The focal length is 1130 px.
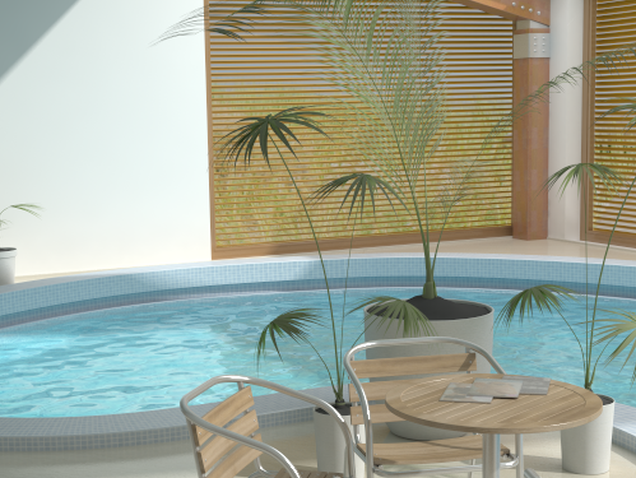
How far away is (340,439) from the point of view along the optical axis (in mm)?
5041

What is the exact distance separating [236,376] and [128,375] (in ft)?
14.3

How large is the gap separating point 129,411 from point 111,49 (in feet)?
18.1

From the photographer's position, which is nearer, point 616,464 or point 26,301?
point 616,464

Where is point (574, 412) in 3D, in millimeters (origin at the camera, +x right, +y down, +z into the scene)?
(801, 545, 3599)

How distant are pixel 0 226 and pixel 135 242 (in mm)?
1889

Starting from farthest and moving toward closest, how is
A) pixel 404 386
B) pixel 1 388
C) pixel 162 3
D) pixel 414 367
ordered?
pixel 162 3, pixel 1 388, pixel 414 367, pixel 404 386

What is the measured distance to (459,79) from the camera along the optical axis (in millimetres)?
19144

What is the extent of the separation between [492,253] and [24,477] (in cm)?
844

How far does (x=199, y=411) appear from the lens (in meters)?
6.04

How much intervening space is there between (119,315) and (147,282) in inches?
26.4

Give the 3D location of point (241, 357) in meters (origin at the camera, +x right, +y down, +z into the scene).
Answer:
(-0.60, 0.94, 8.88)

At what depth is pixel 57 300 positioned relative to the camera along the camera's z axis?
10.7 metres

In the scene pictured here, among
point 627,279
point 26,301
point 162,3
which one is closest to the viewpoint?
point 26,301

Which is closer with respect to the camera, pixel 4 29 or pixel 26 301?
pixel 26 301

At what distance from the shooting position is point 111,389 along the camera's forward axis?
790cm

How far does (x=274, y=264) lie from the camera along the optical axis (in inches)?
468

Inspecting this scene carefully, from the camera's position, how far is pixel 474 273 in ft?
39.3

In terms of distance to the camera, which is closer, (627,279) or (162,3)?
(627,279)

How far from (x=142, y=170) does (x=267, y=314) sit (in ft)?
7.88

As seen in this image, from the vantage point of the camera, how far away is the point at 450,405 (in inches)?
145

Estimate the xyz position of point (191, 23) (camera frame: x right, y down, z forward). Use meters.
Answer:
(-1.36, -2.31, 12.14)

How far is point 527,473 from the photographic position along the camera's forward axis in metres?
4.57
